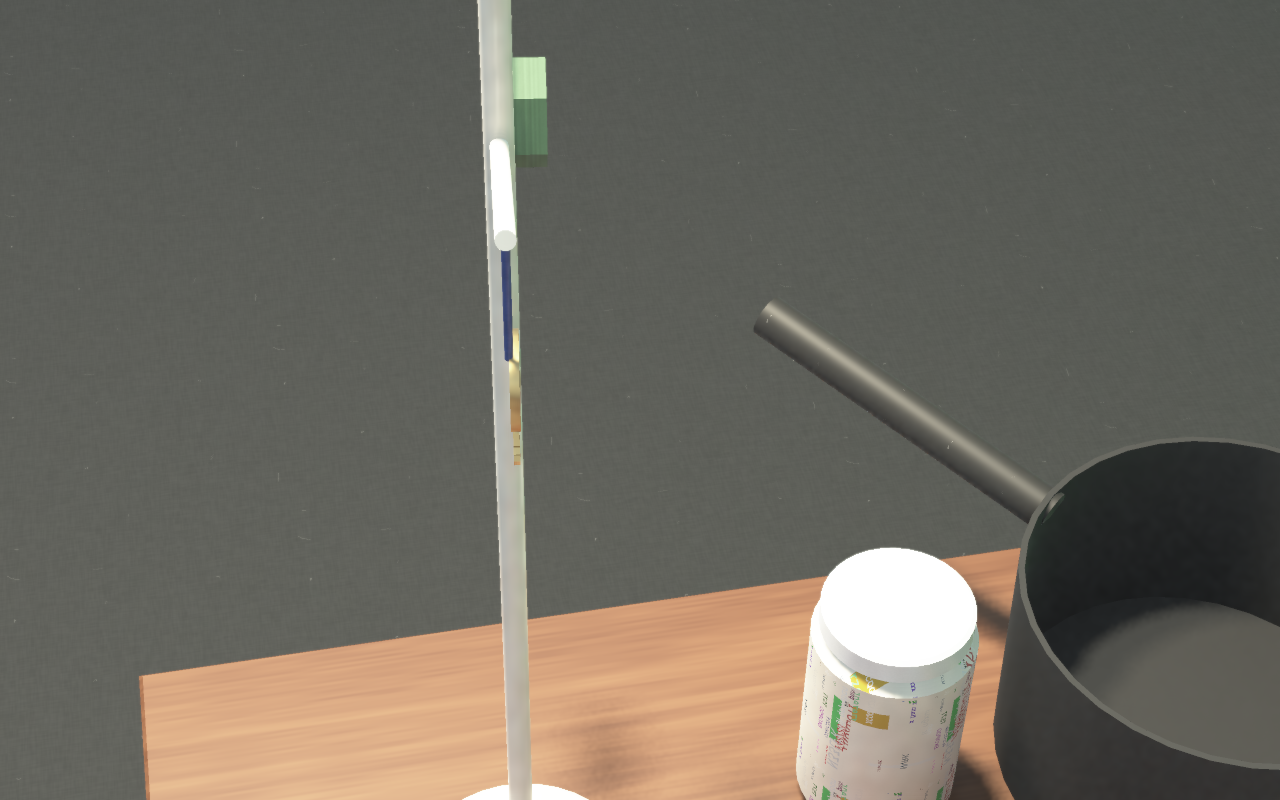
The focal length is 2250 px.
1. distance from the key @ (515, 396) to the spot at pixel (871, 543)?
60.1 inches.
2. How far is the key @ (515, 396) from where the picture was taken?
26.2 inches.
3. Is it the spot at pixel (1260, 478) or the spot at pixel (331, 227) that's closer to the camera?
The spot at pixel (1260, 478).
4. What distance separates the jar @ (887, 679) from the spot at pixel (943, 621)?
1.4 inches.
5. The spot at pixel (1099, 639) and the spot at pixel (1260, 478): distance?
4.6 inches.
6. If you stretched a string from the spot at pixel (1092, 478) straight to the spot at pixel (331, 227), how long would it be?
60.4 inches.
7. Is the spot at pixel (871, 543) nearer the camera than the jar @ (887, 679) is?
No.
8. For this photo, is the spot at pixel (943, 621) or the spot at pixel (1099, 639) closer to the camera?
The spot at pixel (943, 621).
